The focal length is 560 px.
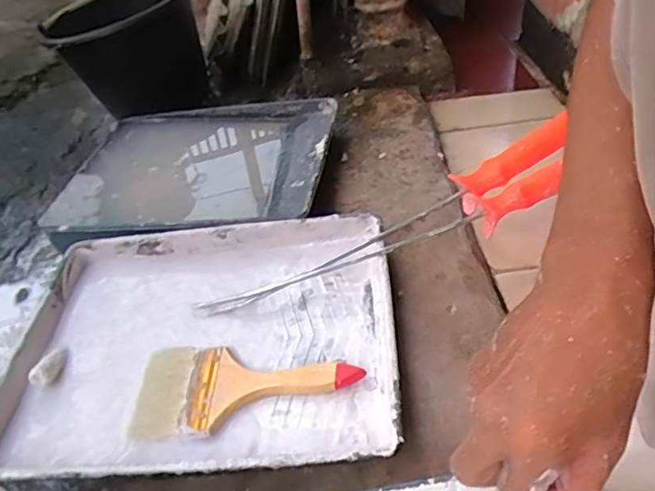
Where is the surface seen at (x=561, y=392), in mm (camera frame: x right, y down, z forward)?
(107, 67, 258)

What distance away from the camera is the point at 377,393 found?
18.51 inches

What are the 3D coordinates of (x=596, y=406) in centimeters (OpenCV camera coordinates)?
(12.3, 7.4, 25.7)

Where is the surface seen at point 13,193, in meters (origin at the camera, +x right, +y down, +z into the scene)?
(-0.487, -0.080, 0.873)

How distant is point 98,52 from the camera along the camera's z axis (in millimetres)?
920

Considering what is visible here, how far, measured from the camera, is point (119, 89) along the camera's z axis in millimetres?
1034

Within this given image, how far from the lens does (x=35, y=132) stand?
1.045 meters

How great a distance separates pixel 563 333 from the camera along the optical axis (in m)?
0.271

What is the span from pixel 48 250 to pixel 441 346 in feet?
1.911

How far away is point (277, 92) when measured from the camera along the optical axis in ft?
3.222

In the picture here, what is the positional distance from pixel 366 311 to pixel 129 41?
2.208ft

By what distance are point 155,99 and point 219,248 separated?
59.3 cm

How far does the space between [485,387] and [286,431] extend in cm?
22.9

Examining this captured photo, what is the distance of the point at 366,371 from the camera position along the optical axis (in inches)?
18.92

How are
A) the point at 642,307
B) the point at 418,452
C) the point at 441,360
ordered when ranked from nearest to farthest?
1. the point at 642,307
2. the point at 418,452
3. the point at 441,360

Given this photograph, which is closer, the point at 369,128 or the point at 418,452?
the point at 418,452

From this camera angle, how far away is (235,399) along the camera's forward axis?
0.478 meters

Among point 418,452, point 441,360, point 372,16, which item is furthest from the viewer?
point 372,16

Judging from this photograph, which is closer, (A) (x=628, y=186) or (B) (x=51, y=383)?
(A) (x=628, y=186)

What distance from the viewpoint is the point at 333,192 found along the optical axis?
71.3cm

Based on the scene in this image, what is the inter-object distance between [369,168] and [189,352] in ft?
1.160

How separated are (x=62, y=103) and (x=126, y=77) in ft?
0.730

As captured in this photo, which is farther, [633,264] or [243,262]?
[243,262]
